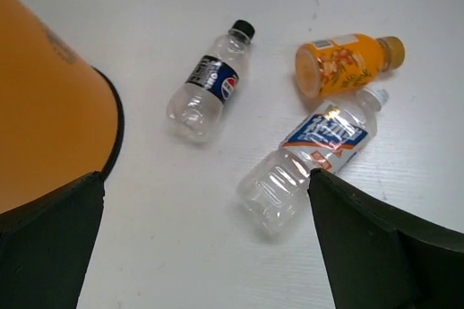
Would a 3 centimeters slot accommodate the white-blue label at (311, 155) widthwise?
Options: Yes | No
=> No
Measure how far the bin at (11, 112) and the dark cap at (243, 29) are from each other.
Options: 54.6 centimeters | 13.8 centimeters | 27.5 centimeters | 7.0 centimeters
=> 27.5 centimeters
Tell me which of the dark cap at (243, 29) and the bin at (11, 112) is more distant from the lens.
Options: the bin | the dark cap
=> the dark cap
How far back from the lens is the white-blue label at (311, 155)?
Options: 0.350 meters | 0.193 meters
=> 0.350 meters
